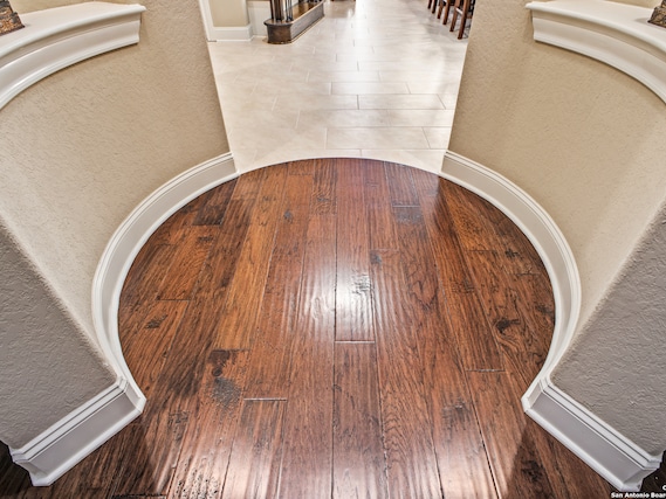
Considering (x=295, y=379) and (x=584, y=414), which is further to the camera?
(x=295, y=379)

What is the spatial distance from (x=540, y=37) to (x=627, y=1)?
0.27 meters

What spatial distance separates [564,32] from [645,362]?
116cm

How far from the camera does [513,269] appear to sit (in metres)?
1.65

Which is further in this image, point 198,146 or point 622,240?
point 198,146

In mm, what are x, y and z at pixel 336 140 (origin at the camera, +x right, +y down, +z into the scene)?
(26, -760, 2654)

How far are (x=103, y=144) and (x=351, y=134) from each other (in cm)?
167

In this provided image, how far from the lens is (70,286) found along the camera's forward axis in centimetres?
118

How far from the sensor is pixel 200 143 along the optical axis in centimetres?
199

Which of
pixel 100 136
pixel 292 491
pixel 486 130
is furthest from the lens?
pixel 486 130

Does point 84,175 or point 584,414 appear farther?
point 84,175

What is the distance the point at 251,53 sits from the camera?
446 cm

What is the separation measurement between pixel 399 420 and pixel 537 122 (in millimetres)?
1333

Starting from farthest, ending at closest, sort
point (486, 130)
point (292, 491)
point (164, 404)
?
1. point (486, 130)
2. point (164, 404)
3. point (292, 491)

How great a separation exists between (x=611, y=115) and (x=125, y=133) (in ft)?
5.92

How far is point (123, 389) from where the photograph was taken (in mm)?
1123

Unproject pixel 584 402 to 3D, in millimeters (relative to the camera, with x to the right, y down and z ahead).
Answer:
(685, 417, 1026)

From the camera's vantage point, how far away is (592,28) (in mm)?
1240

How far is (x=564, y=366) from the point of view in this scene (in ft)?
3.40

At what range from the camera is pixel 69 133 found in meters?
1.31

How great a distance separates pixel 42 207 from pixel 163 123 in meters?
0.74

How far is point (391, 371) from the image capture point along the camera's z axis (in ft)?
4.23

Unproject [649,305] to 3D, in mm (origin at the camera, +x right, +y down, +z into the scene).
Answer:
(678, 120, 807)
